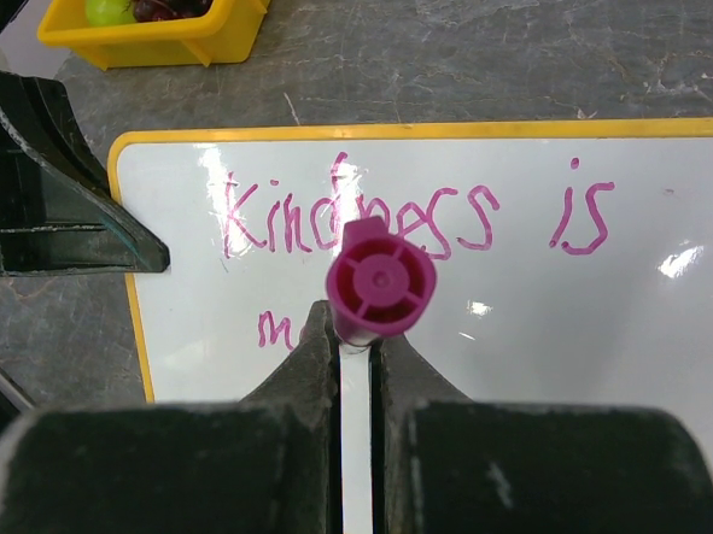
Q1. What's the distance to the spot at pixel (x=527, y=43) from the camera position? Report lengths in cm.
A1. About 33.4 cm

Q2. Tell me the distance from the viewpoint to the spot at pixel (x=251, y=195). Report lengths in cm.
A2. About 21.0 cm

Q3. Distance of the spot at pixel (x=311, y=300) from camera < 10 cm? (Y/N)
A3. N

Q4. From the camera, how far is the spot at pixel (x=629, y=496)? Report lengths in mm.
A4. About 32 mm

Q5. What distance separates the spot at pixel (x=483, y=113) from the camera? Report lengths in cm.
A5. About 32.9 cm

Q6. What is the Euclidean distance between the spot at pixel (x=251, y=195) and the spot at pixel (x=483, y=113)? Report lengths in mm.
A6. About 196 mm

